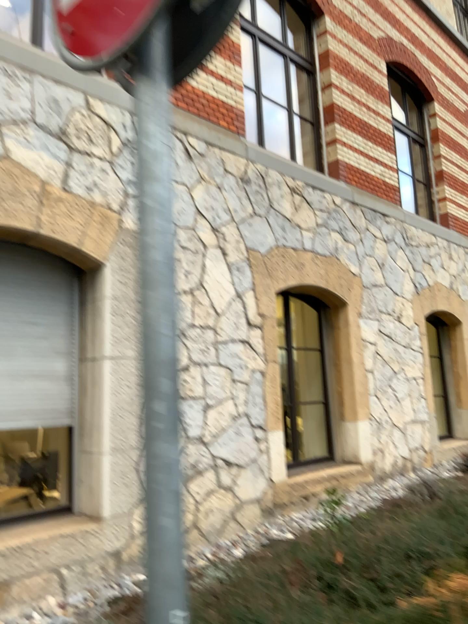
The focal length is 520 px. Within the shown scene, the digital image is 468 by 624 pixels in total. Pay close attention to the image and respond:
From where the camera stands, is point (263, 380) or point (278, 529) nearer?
point (278, 529)

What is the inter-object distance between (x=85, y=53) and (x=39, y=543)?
3.07 metres

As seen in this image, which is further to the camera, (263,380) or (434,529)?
(263,380)

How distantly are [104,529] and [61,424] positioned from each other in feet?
2.68

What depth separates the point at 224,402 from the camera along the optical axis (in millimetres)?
4547

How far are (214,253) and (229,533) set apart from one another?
239 cm

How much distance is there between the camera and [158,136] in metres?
1.11

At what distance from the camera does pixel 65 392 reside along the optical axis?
154 inches

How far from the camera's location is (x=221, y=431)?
14.7 ft

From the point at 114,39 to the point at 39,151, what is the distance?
286 centimetres

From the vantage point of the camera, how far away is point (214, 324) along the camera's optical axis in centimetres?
455

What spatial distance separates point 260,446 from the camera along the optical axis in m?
4.79

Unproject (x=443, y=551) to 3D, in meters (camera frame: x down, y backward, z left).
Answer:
(1.34, -2.85, -1.15)

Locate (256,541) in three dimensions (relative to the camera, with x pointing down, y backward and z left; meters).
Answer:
(1.93, -4.27, -0.19)

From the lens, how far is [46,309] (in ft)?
12.8

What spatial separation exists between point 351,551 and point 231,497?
1.61m

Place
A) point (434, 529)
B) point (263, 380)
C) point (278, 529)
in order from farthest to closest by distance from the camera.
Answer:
1. point (263, 380)
2. point (278, 529)
3. point (434, 529)

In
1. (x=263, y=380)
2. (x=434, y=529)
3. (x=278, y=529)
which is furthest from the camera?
(x=263, y=380)

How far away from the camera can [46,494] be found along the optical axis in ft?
12.3

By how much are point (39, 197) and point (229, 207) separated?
1.91 metres

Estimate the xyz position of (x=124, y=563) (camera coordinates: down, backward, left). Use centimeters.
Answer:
(175, -356, 74)

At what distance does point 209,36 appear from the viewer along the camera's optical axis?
1.20 m
